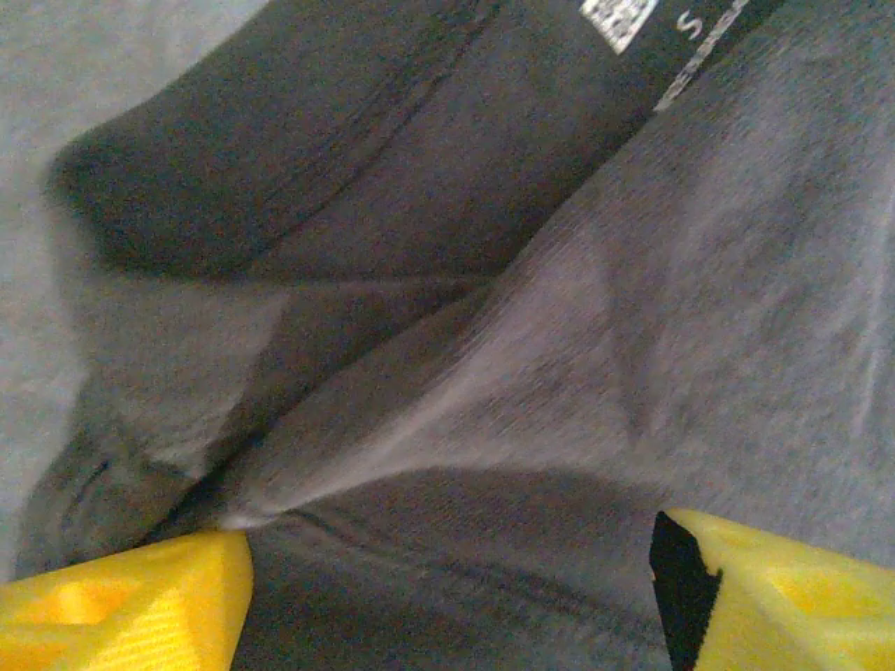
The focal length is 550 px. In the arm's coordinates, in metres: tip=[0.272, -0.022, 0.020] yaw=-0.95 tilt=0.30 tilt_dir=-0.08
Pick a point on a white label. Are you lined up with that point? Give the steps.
White label: pixel (617, 34)
Where the gripper would land: (440, 518)
Error right in the image ≈ 0.032 m
Error up in the image ≈ 0.083 m
Image right, in the arm's axes = (cos(yaw), sin(yaw)) = (cos(-0.95), sin(-0.95)) = (0.582, -0.813)
Image up, in the arm's axes = (-sin(yaw), cos(yaw)) = (0.813, 0.582)
Move = error right × image right + error up × image up = 0.032 × (0.582, -0.813) + 0.083 × (0.813, 0.582) = (0.086, 0.022) m
Target = tip + move = (0.272, -0.022) + (0.086, 0.022) = (0.358, 0.000) m
Distance to move = √(0.086² + 0.022²) = 0.089 m
Lined up (within 0.02 m)? 0.089 ≥ 0.02, so no
